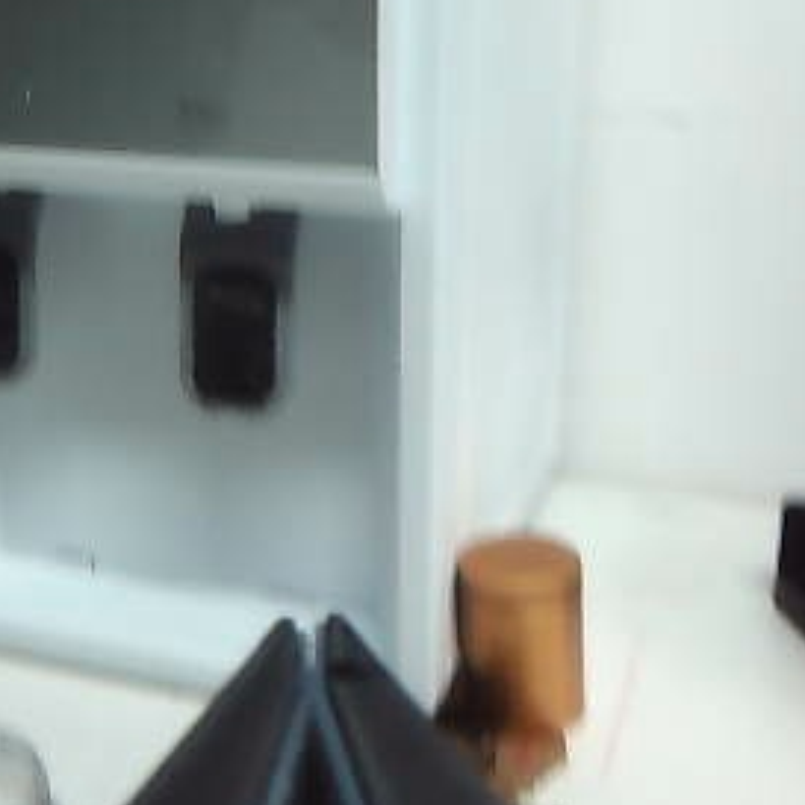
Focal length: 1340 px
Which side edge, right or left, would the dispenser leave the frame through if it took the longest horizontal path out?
right
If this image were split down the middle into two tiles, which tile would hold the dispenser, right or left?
left
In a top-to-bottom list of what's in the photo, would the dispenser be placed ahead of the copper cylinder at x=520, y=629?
yes
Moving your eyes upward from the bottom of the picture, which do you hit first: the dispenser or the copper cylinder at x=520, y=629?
the copper cylinder
